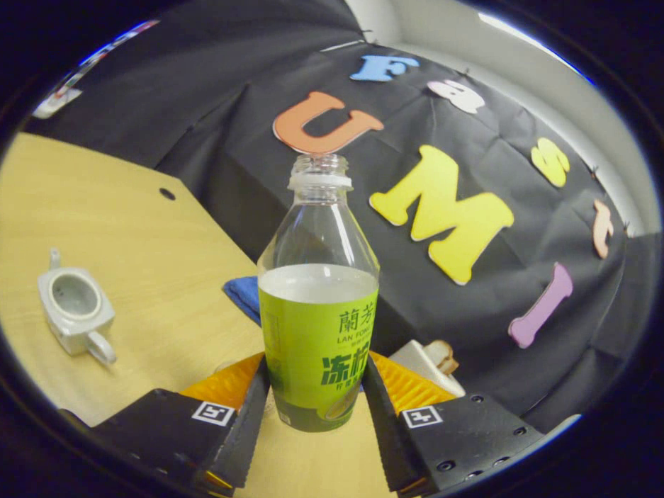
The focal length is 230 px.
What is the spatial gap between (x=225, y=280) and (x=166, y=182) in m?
0.52

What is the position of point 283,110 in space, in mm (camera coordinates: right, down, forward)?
(-174, -593, 695)

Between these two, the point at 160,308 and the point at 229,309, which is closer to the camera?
the point at 160,308

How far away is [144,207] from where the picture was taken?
0.39 m

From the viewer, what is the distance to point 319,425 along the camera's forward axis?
0.332 feet

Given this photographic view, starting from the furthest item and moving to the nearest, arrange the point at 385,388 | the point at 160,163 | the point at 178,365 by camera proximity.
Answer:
1. the point at 160,163
2. the point at 178,365
3. the point at 385,388

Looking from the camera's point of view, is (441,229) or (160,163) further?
(160,163)

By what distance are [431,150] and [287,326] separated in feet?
2.42

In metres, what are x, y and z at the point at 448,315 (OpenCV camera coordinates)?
(0.308, 0.195, 0.517)

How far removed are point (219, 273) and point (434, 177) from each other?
2.090ft

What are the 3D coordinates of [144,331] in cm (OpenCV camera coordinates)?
(-21.0, 10.4, 17.4)

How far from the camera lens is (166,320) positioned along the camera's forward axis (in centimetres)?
21.7

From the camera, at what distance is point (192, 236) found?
18.17 inches

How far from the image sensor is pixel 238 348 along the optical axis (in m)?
0.28

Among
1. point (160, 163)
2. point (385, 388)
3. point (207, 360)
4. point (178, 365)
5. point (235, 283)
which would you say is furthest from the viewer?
point (160, 163)

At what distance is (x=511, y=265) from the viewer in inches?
19.91

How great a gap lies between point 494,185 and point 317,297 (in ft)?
2.49

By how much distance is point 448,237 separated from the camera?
560 millimetres

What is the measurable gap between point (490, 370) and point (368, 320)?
27.07 inches

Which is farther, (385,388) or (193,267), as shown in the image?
(193,267)

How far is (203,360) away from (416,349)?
1.380 feet

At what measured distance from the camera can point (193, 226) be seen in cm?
51.3

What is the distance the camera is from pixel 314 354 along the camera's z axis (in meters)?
0.09
